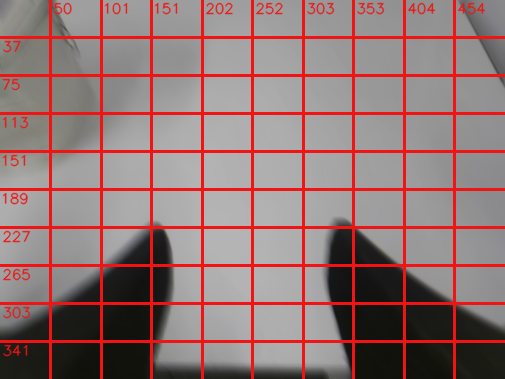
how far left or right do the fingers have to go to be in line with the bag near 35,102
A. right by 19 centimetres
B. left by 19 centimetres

B. left by 19 centimetres

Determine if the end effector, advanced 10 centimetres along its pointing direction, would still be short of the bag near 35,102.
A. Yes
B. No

A. Yes

